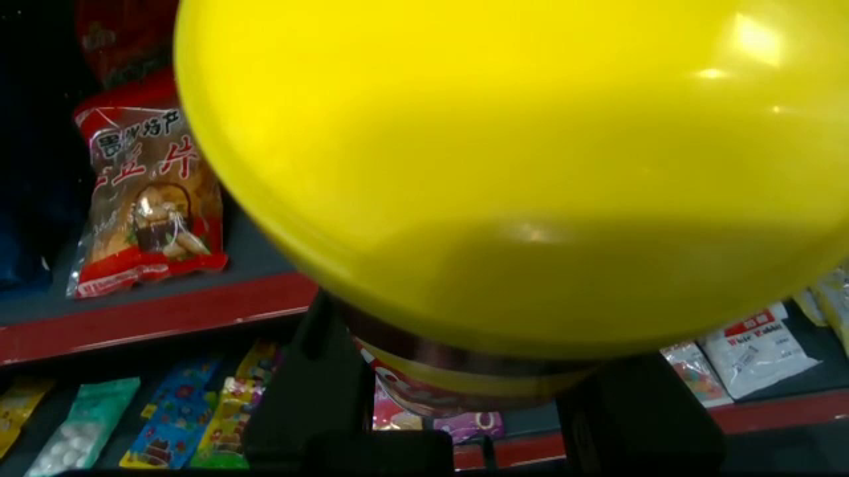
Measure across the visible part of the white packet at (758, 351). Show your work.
True span ≈ 12.3 cm
Opposite edges: (715, 370), (792, 337)
Span in the image = √((792 - 715)² + (370 - 337)²) = 84 px
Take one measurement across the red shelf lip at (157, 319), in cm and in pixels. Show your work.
True span ≈ 3.6 cm
Opposite edges: (154, 300), (160, 335)
Span in the image = √((160 - 154)² + (335 - 300)²) = 36 px
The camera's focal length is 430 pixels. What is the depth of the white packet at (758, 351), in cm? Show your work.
Depth = focal length · true span / span in the image = 430 · 12.3 / 84 = 63.0 cm
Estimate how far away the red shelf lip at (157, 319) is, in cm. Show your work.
Depth = focal length · true span / span in the image = 430 · 3.6 / 36 = 43.0 cm
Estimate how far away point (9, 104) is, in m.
0.557
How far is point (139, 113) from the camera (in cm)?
49.1
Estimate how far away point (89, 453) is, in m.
0.749
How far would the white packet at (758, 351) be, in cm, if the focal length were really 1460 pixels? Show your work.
Depth = focal length · true span / span in the image = 1460 · 12.3 / 84 = 213.8 cm
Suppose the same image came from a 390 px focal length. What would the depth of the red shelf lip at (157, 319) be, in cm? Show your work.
Depth = focal length · true span / span in the image = 390 · 3.6 / 36 = 39.0 cm
